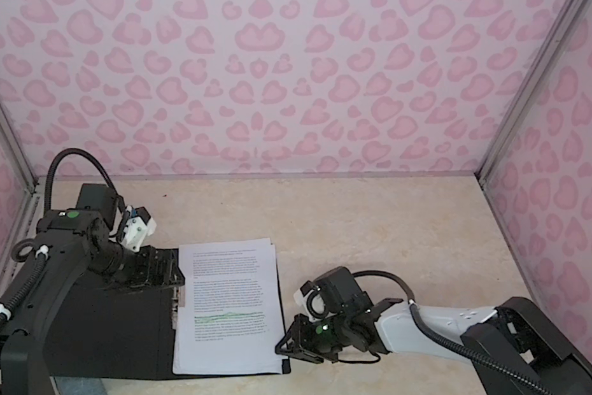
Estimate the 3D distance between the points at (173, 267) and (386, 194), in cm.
64.2
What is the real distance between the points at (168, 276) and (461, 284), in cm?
66.3
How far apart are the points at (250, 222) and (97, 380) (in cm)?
48.5
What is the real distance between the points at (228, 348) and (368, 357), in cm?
27.3
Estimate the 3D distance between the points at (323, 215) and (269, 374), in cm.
42.7
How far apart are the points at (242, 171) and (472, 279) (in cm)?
59.9
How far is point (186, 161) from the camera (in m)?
1.228
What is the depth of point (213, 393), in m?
0.879
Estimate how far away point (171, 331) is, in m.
0.954
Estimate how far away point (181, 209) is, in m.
1.171
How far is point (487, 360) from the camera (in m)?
0.483
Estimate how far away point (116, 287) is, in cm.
77.7
